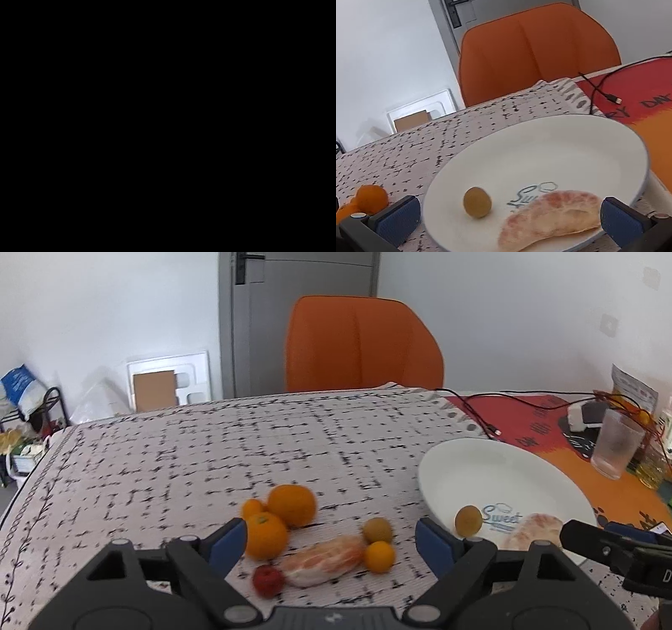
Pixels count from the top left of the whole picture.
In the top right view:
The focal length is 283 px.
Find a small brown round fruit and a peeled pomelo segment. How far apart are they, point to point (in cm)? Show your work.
Small brown round fruit: at (477, 202), depth ≈ 25.2 cm
Peeled pomelo segment: at (550, 219), depth ≈ 20.6 cm
Gap in the image plane ≈ 6.0 cm
Depth gap = 25.2 - 20.6 = 4.6 cm
Straight-line distance = √(gap in the image plane² + depth gap²) = √(6.0² + 4.6²) = 7.6 cm
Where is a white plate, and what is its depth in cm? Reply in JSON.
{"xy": [539, 146], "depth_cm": 31.6}
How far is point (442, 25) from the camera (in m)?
1.613
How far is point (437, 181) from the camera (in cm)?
27.8
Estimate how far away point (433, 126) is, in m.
0.556
